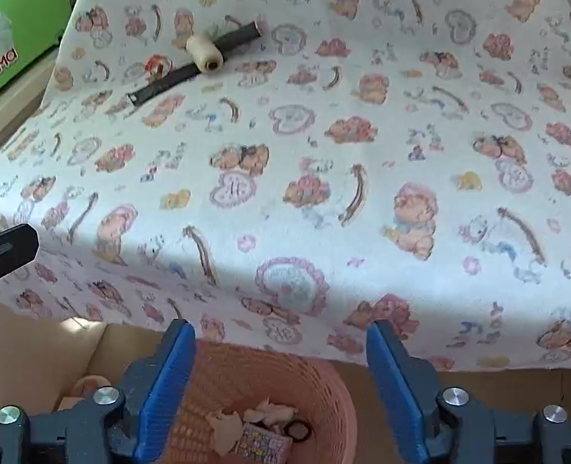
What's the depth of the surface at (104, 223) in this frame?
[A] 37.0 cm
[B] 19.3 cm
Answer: B
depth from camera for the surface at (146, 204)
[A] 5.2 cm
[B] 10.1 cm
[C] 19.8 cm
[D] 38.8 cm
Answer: C
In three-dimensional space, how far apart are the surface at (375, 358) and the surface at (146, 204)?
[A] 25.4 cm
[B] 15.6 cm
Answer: B
